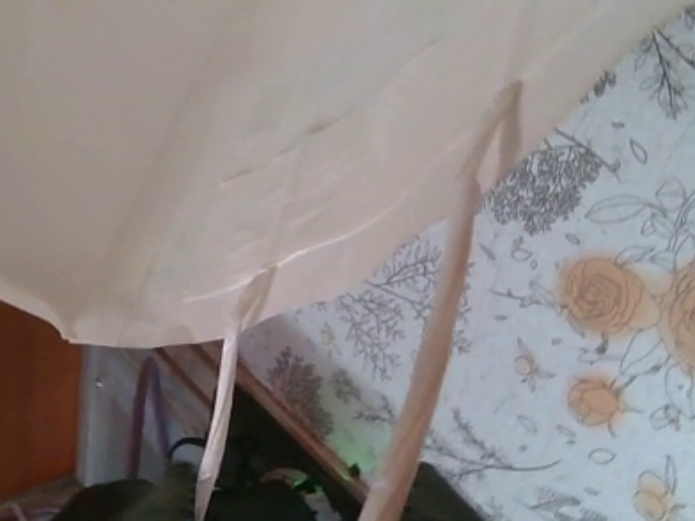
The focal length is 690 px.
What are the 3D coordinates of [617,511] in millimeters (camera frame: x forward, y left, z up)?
(253, -96, -90)

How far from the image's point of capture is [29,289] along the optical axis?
18.1 centimetres

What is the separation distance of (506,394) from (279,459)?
164 mm

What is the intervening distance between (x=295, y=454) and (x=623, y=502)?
7.34 inches

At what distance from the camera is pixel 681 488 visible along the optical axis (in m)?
0.236

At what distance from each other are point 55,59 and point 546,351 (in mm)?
197

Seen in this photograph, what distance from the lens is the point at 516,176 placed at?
266 mm

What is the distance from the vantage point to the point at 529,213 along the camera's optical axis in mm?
264

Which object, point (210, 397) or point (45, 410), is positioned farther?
point (45, 410)

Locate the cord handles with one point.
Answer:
(424, 422)

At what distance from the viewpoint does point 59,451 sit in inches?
25.20

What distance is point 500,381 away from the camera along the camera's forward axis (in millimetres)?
284

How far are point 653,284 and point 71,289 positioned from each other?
18.2cm

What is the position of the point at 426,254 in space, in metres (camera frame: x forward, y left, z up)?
(0.306, -0.034, 0.003)

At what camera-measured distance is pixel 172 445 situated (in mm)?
508

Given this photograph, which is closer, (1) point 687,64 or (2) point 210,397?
(1) point 687,64

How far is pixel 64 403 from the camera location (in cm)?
62.5

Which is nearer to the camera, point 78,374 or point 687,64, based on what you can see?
point 687,64
